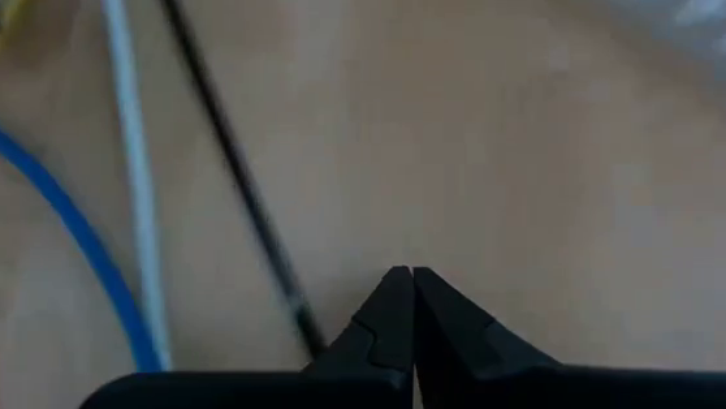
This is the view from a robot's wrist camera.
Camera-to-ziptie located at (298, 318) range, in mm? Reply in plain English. I'd say 111 millimetres.
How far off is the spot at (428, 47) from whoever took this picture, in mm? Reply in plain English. That's 132 millimetres.
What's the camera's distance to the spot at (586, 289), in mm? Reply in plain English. The spot at (586, 289) sits about 113 millimetres away.
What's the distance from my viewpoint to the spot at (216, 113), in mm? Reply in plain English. 125 millimetres, roughly.
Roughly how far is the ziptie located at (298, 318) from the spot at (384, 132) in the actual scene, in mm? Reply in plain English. Just about 58 millimetres.
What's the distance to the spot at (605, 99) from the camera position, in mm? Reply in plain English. That's 128 millimetres.
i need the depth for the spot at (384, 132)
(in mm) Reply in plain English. Around 125 millimetres.
